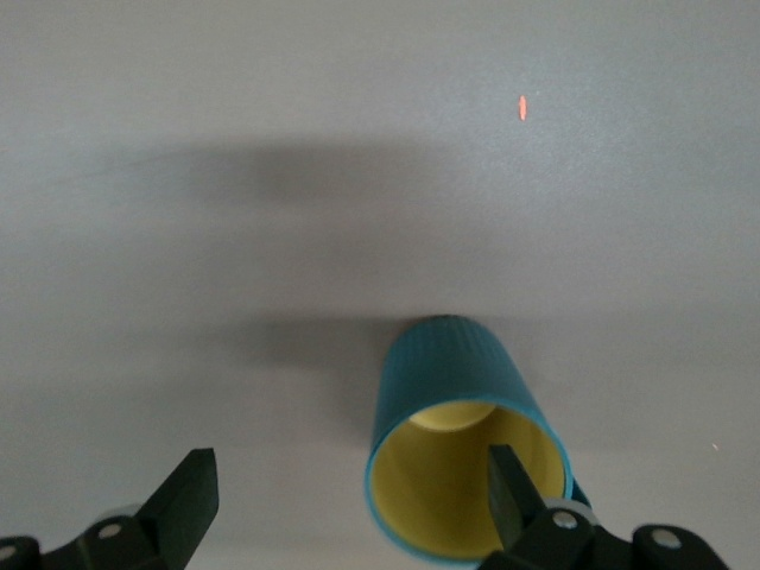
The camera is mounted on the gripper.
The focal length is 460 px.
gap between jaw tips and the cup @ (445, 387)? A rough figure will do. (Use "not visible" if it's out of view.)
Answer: Around 5 cm, I'd say.
